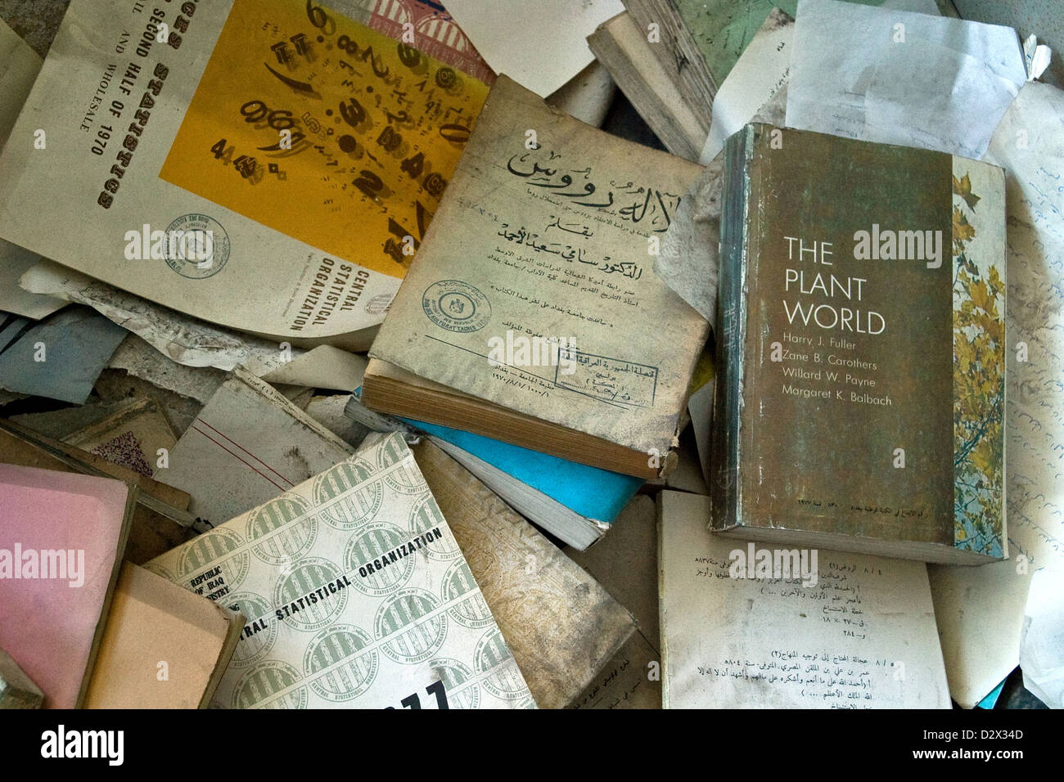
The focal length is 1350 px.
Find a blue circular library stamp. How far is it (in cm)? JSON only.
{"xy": [457, 307], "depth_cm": 80.0}
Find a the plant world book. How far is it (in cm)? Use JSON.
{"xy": [861, 347], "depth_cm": 77.1}
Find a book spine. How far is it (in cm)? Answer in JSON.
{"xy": [729, 333], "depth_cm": 78.8}
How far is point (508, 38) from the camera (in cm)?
91.5
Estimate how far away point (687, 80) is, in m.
0.868
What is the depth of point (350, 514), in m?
0.781
